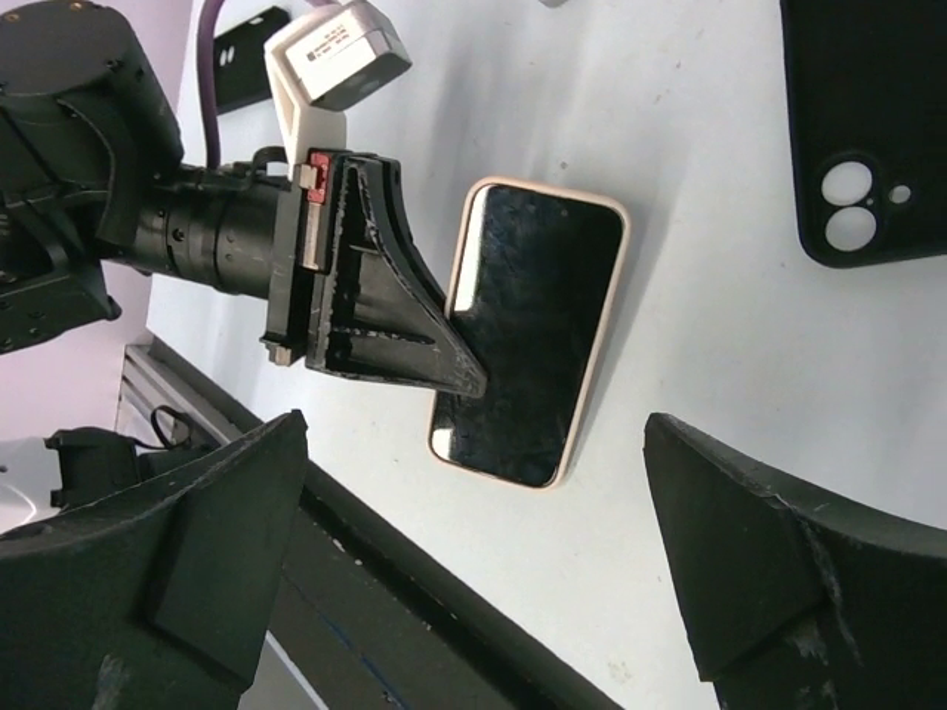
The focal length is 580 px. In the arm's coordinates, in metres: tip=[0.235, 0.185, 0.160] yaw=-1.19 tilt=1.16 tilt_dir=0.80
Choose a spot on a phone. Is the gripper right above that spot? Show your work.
Phone: at (540, 250)
Spot straight below the gripper: (701, 421)
Gap right in the image ≈ -0.063 m
Gap up in the image ≈ 0.084 m
Image right, in the arm's axes = (cos(yaw), sin(yaw)) = (cos(-1.19), sin(-1.19)) = (0.372, -0.928)
Image up, in the arm's axes = (-sin(yaw), cos(yaw)) = (0.928, 0.372)
Move = gap right · image right + gap up · image up = -0.063 · (0.372, -0.928) + 0.084 · (0.928, 0.372) = (0.055, 0.090) m
Goal = tip + move = (0.235, 0.185) + (0.055, 0.090) = (0.290, 0.275) m
Length of the move = √(0.055² + 0.090²) = 0.105 m
Lined up (within 0.02 m)? 0.105 ≥ 0.02, so no
